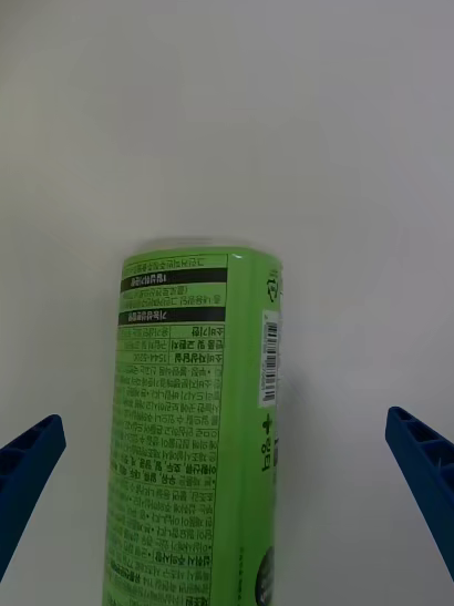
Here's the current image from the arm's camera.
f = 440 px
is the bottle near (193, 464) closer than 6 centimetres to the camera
no
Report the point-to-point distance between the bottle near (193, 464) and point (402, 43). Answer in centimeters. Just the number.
22
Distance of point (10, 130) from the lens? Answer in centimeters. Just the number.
22
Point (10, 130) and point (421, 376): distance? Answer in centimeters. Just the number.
23
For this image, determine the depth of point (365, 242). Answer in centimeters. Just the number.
20
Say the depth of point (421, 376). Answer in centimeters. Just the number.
19
